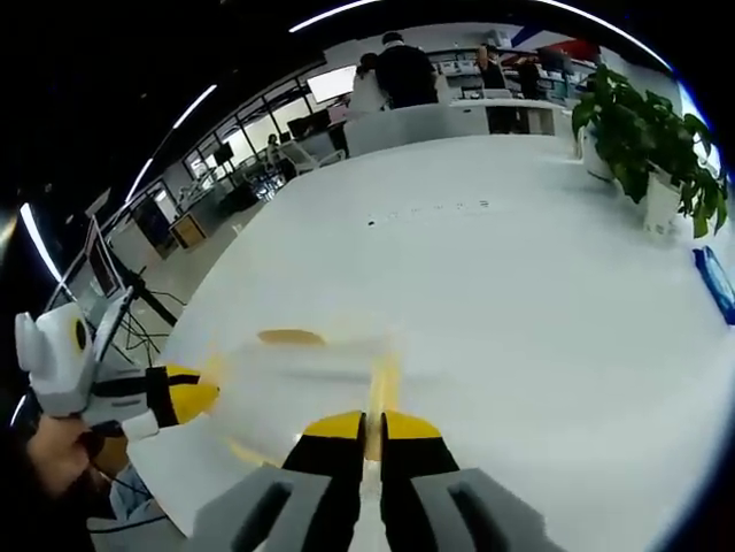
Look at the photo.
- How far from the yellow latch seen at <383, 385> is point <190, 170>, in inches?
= 265.5
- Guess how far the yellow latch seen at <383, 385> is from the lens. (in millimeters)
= 211
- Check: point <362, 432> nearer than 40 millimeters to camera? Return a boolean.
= False
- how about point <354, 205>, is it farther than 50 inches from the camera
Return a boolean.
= False
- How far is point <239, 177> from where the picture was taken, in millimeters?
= 4071
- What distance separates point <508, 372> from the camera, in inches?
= 7.2
